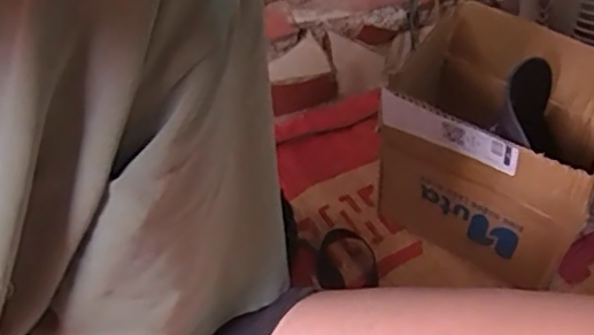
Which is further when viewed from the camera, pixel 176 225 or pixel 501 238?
pixel 501 238

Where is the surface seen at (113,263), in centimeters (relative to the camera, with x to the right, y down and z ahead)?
(-6.9, 3.6, 26.4)

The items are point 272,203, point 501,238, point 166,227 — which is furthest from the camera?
point 501,238

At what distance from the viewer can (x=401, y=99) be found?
2.130 feet

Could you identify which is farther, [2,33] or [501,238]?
[501,238]

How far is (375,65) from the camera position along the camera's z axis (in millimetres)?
981

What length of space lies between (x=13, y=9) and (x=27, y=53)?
1.3 cm

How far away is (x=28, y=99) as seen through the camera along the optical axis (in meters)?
0.211

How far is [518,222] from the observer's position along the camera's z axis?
0.678 meters

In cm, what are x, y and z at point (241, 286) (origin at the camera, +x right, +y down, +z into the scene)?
(-2.9, 6.6, 37.5)

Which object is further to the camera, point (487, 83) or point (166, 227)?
point (487, 83)

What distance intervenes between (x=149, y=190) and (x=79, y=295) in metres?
0.060

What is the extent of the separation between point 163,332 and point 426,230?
512mm

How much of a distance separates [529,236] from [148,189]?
1.750ft

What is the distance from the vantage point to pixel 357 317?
0.340m

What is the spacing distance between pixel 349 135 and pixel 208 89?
70.1cm

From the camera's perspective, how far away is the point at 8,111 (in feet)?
0.698

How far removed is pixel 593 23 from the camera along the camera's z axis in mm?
751

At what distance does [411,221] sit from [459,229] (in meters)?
0.065

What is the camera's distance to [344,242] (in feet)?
2.591

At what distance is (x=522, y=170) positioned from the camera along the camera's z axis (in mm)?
611

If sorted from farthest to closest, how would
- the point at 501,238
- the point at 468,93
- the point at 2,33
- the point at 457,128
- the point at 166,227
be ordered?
the point at 468,93
the point at 501,238
the point at 457,128
the point at 166,227
the point at 2,33

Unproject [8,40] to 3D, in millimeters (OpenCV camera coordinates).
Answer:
(-81, -36, 201)
